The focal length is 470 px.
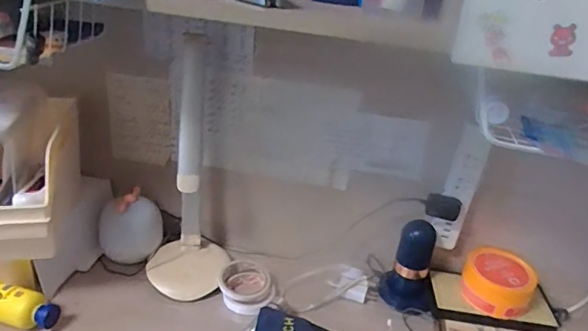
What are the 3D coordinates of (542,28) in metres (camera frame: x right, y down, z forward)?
(0.214, -0.118, 0.409)

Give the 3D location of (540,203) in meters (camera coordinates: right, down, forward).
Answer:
(0.422, 0.065, 0.811)

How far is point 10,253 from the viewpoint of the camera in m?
0.70

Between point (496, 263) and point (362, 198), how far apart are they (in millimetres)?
250

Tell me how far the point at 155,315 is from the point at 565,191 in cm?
72.0

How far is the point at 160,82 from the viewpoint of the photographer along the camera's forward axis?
0.85 m

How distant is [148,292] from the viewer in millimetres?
831

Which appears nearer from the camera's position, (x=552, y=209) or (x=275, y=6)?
(x=275, y=6)

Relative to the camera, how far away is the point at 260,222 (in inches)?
37.17

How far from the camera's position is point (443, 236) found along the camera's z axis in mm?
832

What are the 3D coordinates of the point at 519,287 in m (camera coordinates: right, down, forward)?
(0.370, 0.200, 0.777)

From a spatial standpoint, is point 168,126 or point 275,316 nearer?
point 275,316

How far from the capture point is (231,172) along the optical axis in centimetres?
93.0

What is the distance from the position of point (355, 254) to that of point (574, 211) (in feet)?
1.25

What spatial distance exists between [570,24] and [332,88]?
1.397 feet

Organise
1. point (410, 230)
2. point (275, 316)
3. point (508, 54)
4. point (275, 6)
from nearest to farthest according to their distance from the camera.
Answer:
point (508, 54) < point (275, 6) < point (275, 316) < point (410, 230)

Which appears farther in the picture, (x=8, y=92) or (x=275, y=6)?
(x=8, y=92)

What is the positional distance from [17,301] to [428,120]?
0.70 meters

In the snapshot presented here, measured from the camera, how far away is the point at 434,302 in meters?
0.81

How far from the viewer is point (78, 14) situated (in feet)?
2.07

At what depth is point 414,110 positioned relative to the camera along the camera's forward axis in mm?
761

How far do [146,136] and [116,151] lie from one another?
0.08 m

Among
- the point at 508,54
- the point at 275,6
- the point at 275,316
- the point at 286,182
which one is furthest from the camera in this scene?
the point at 286,182
